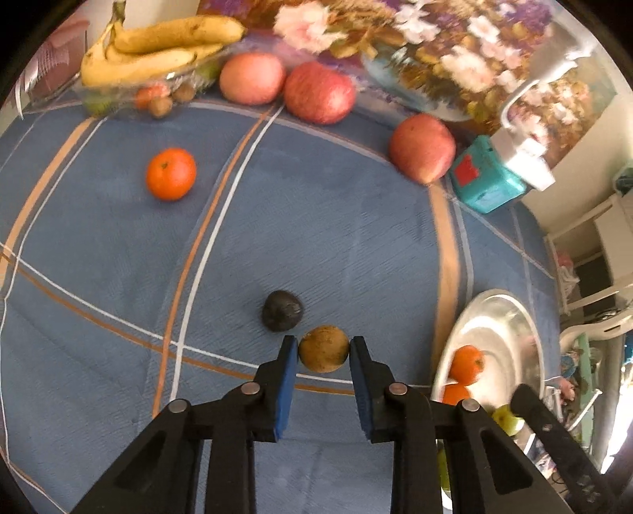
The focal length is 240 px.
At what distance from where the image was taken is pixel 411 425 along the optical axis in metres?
0.06

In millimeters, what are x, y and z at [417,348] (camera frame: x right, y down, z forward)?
(78, 57, 177)

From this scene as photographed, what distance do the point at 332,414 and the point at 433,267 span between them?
149 mm

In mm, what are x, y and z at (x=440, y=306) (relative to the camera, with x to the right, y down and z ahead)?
(106, 25, 194)

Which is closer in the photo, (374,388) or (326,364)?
(374,388)

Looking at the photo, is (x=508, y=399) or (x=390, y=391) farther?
(x=508, y=399)

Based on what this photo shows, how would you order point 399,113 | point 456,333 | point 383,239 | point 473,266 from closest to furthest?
1. point 456,333
2. point 383,239
3. point 473,266
4. point 399,113

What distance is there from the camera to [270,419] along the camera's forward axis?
6.7cm

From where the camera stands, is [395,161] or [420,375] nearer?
[420,375]

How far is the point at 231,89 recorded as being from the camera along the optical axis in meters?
0.18

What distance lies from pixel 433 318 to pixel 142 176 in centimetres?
27.1

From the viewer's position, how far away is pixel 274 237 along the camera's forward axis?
167 millimetres

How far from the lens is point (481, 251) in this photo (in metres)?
0.24

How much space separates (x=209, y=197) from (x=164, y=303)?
0.271 feet

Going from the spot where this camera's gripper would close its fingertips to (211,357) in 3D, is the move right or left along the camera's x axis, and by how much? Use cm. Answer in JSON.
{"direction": "left", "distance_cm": 6.6}

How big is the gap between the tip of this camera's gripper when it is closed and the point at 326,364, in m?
0.02

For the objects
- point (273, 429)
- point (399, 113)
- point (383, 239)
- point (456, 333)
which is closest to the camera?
point (273, 429)

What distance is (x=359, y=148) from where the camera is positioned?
0.23m

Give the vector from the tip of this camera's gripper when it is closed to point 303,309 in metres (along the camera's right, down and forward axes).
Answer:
(-0.010, -0.016, 0.016)

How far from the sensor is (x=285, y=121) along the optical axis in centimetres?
20.9

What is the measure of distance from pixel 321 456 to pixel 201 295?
13.2cm

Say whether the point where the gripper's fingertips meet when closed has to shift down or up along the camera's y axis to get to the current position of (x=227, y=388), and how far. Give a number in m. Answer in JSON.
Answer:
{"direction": "down", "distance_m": 0.032}

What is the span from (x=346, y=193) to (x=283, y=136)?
84mm

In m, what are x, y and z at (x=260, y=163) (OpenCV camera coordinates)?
(-0.049, -0.095, 0.182)

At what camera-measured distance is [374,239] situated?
192 mm

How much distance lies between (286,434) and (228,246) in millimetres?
129

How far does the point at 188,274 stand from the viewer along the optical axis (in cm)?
14.1
